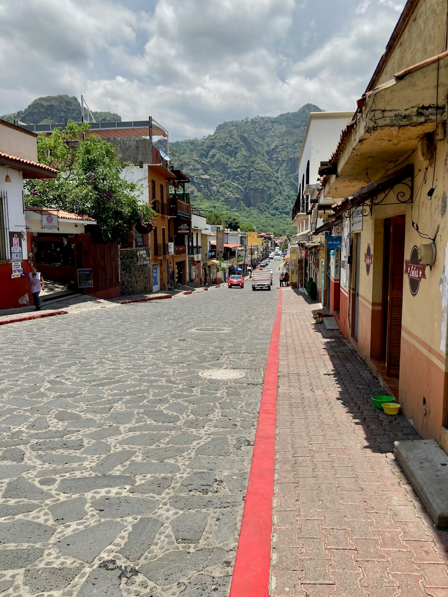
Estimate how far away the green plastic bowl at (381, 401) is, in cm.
610.5
